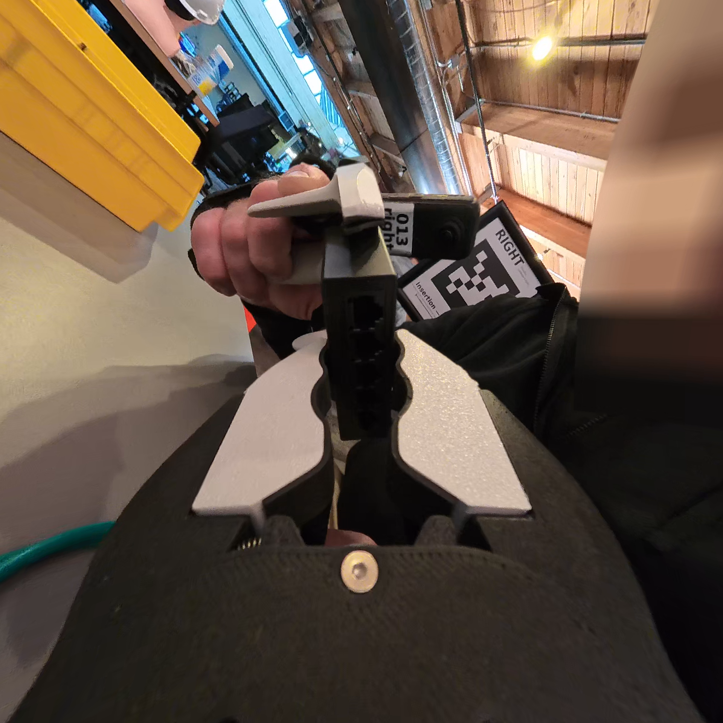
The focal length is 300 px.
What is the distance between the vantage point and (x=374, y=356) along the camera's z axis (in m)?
0.115

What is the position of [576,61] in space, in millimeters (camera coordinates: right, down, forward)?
(1844, -2575, 2604)

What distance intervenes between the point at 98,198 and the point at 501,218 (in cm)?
70.7

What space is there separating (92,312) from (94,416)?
0.093 meters

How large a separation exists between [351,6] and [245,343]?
4437 millimetres

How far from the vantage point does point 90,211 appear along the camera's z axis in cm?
29.9

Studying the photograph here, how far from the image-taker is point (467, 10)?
3087mm

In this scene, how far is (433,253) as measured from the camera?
241mm

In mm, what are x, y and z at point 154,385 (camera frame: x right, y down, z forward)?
(-157, 18, 231)

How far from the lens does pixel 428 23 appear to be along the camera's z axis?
3.062m

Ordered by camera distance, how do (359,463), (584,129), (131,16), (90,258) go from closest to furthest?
(90,258)
(359,463)
(131,16)
(584,129)

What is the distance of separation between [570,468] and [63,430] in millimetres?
366

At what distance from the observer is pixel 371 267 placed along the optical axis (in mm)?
101

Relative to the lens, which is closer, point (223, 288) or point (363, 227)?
point (363, 227)

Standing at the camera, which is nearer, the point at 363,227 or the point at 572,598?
the point at 572,598

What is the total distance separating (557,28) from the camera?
255.5cm

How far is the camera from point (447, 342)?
1.441 feet
